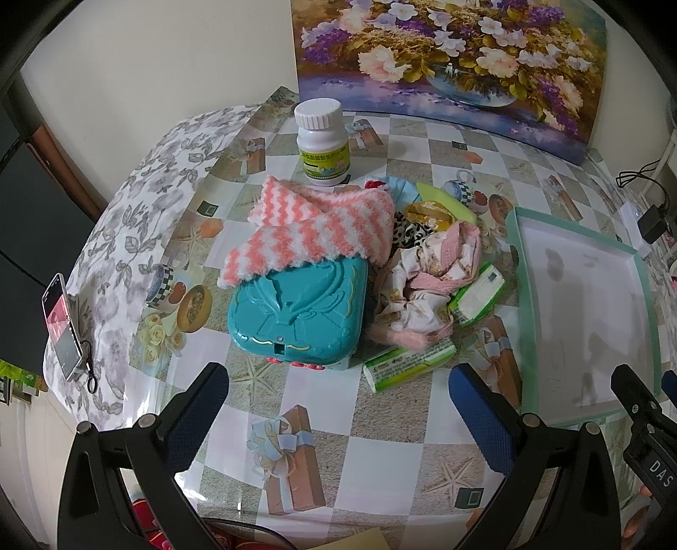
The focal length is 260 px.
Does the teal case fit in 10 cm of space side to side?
Yes.

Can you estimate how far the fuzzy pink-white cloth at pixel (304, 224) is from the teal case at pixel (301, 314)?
Somewhere around 6.2 cm.

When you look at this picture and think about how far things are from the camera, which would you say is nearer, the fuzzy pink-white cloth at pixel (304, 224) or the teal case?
The teal case is in front.

